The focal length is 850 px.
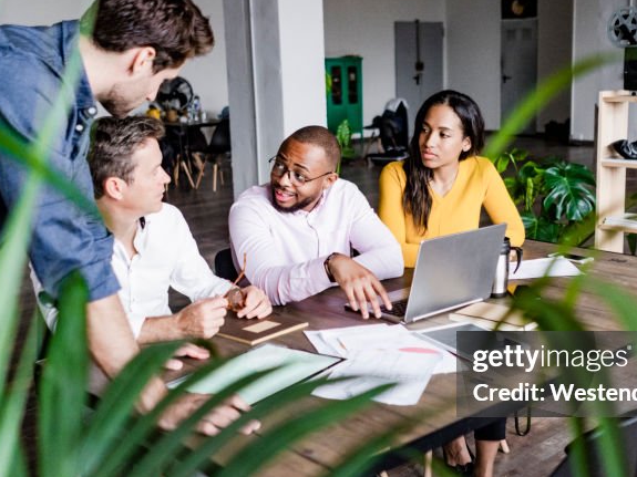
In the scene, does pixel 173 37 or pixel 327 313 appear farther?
pixel 327 313

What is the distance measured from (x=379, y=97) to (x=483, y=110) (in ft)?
7.44

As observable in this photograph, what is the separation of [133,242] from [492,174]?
158 centimetres

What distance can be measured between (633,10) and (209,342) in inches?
443

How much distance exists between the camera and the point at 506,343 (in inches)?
88.8

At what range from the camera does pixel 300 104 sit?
716 centimetres

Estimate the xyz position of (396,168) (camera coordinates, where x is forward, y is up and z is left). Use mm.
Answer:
(3569, 293, -326)

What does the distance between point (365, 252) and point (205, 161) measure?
27.7 feet

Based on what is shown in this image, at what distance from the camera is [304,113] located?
7.20m

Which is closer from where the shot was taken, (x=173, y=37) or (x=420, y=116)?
(x=173, y=37)

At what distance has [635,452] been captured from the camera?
1.78 metres

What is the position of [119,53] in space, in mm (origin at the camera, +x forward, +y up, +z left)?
(2051, 441, 475)

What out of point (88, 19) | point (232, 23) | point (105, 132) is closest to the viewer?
point (88, 19)

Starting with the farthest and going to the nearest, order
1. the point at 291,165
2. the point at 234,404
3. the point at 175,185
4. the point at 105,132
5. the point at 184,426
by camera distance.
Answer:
the point at 175,185, the point at 291,165, the point at 105,132, the point at 234,404, the point at 184,426

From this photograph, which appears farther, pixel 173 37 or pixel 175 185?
pixel 175 185

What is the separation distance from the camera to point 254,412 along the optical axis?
23.5 inches

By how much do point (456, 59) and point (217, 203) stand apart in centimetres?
1051

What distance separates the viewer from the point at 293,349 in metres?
2.26

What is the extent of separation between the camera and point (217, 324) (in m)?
2.31

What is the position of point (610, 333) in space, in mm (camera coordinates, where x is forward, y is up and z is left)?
(2137, -242, -743)

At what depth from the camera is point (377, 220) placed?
3267 mm

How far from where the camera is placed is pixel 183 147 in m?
11.2

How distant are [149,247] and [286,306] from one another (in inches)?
18.6
